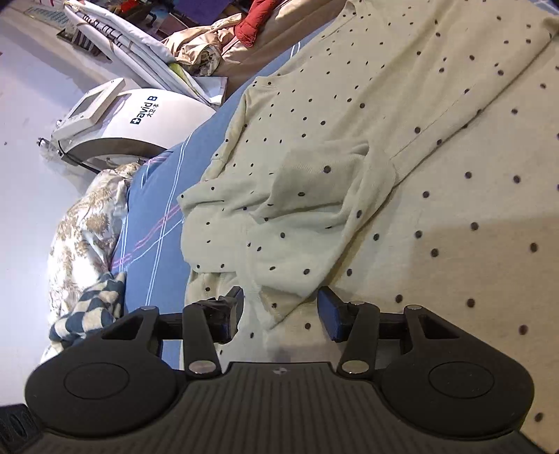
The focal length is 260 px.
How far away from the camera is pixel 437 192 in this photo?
11.8 cm

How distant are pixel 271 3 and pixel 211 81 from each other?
42.6 cm

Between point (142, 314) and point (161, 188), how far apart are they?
1.687 feet

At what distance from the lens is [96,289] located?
458 mm

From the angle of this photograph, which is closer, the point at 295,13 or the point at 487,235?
the point at 487,235

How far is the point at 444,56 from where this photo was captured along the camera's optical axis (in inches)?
5.03

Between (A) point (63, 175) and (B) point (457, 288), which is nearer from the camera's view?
(B) point (457, 288)

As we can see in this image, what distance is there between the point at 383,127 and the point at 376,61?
87mm

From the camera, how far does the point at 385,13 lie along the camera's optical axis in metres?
0.195

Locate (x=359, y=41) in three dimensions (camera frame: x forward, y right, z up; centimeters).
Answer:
(21.1, 8.1, 19.0)

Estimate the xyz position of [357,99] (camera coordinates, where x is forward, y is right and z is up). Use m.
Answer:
(0.177, 0.059, 0.097)

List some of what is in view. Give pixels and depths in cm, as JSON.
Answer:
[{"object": "checked cloth", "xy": [87, 314], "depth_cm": 37.1}, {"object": "floral pillow", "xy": [80, 227], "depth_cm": 59.2}, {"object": "white machine", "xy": [139, 118], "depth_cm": 78.8}]

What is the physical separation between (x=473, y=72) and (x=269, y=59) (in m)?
0.989

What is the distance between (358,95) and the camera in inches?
7.01

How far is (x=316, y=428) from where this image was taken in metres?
0.038

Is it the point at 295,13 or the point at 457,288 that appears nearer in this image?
the point at 457,288

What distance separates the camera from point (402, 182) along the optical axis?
13.6 centimetres

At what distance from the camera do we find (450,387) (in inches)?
1.62
